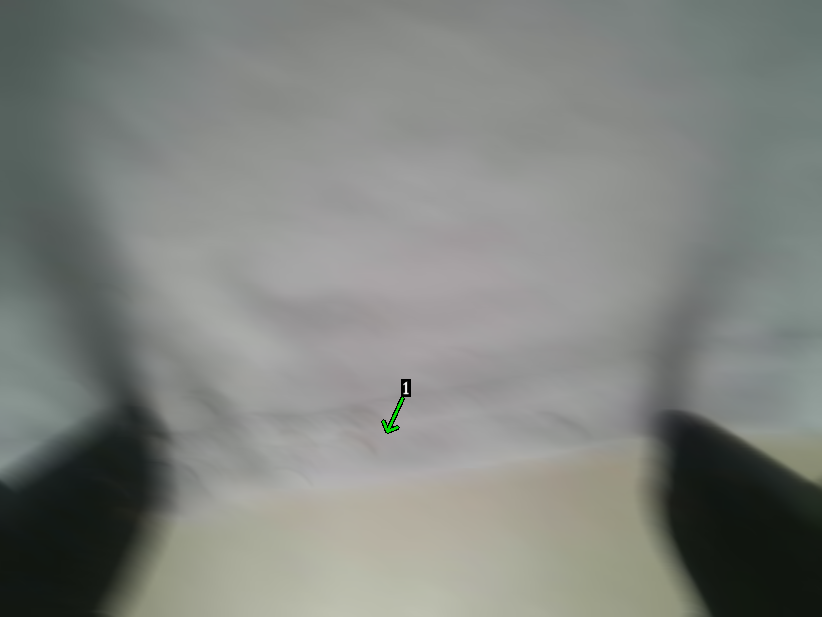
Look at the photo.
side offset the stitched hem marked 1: 0.4 centimetres left
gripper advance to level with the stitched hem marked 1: 1.5 centimetres
